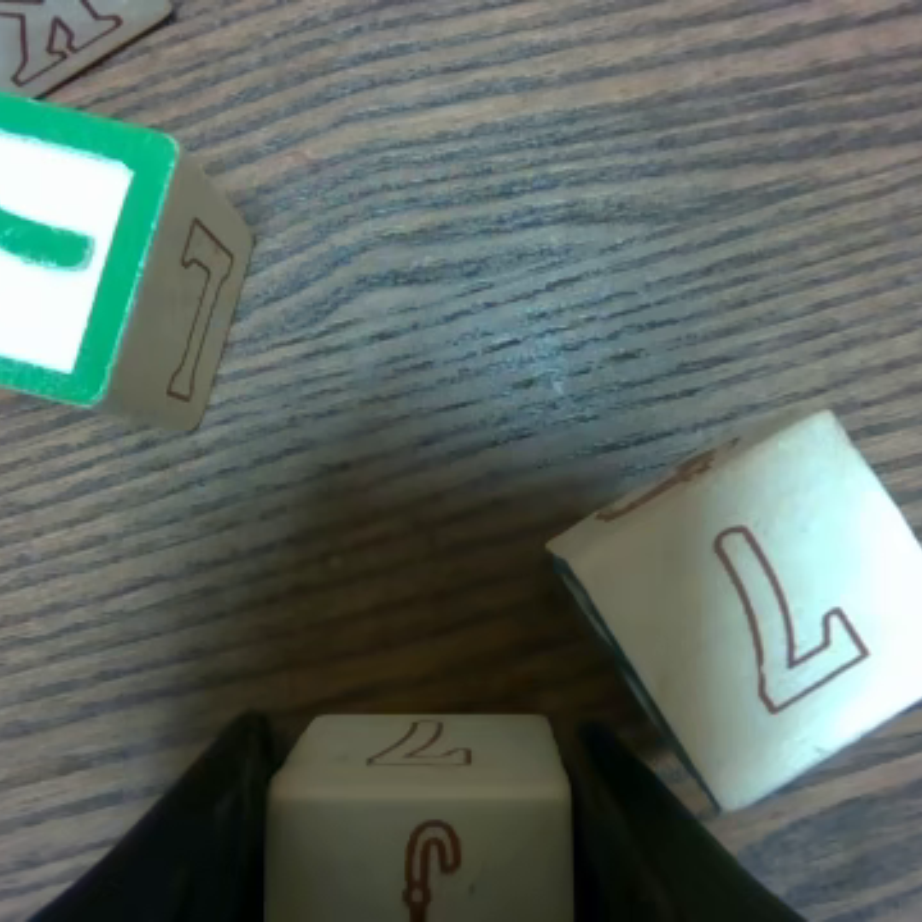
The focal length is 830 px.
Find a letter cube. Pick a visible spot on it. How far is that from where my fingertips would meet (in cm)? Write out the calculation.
Where the fingertips would meet: at (441, 761), depth ≈ 9.5 cm
Letter cube: at (761, 590), depth ≈ 7.8 cm
Ahead = object depth - fingertip depth = 7.8 - 9.5 = -1.7 cm
Right of the fingertips ≈ 3.0 cm
Down from the fingertips ≈ -2.2 cm
Straight-line distance = √(ahead² + right² + down²) = √((-1.7)² + 3.0² + (-2.2)²) = 4.1 cm
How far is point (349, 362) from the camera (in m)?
0.112
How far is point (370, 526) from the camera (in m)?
0.111
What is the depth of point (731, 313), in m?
0.111
